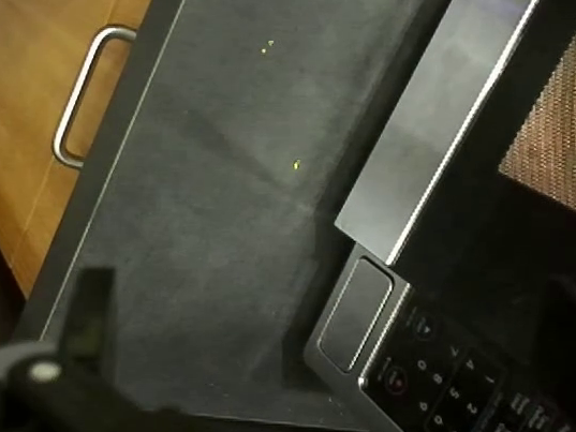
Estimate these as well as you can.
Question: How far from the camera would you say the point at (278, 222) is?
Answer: 50.6 cm.

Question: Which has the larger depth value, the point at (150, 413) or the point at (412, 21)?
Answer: The point at (412, 21).

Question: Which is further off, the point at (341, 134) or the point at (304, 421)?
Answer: The point at (304, 421).

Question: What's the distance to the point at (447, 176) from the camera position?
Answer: 45.7 cm.

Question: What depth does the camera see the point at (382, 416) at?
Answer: 47.5 cm.

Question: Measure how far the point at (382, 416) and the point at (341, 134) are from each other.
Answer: 17.4 cm.

